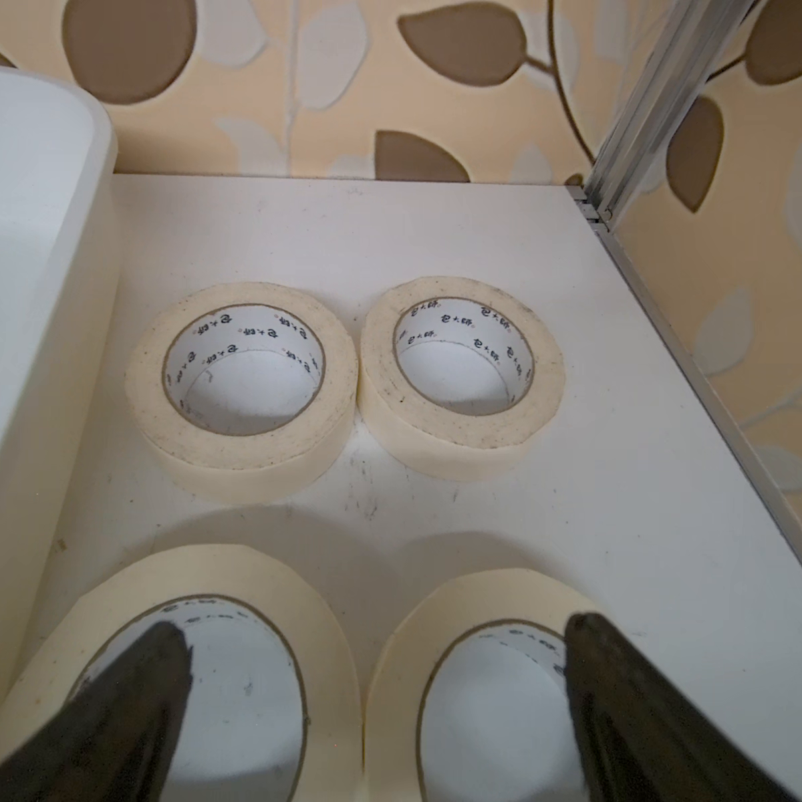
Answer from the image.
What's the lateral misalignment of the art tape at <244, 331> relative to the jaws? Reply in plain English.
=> Estimate: 74 mm to the left.
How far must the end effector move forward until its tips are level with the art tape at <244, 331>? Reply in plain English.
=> About 193 mm along the axis.
